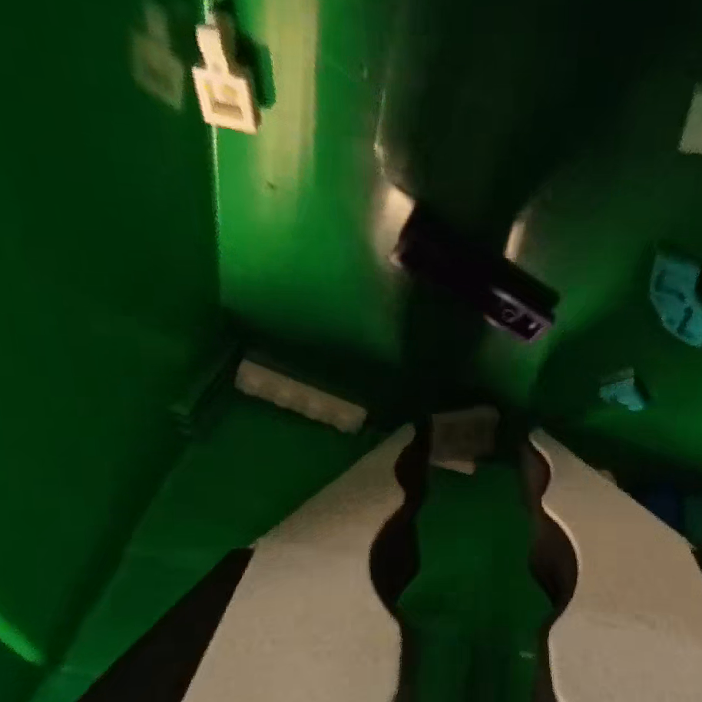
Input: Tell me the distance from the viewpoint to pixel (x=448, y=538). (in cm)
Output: It's roughly 14.3 centimeters from the lens.
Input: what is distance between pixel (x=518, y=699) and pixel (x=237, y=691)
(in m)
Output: Approximately 0.082 meters.
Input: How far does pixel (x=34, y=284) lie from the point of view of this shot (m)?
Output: Close to 0.091 meters.
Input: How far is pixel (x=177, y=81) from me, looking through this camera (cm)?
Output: Estimated at 10.8 centimeters.
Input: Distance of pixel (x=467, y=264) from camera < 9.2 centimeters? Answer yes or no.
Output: No
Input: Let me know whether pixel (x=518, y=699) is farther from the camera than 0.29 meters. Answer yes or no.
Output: No
